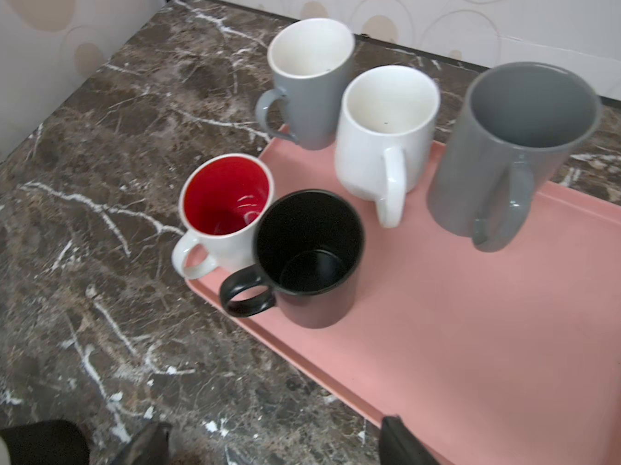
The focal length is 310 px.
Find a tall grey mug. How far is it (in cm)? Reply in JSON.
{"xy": [532, 110], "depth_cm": 23.8}
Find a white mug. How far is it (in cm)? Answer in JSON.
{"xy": [391, 98], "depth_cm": 29.6}
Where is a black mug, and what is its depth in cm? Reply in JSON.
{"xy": [307, 246], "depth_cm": 30.4}
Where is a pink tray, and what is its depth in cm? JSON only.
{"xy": [504, 346], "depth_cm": 25.8}
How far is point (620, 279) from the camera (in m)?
0.261
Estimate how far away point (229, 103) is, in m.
0.439
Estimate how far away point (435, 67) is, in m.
0.398
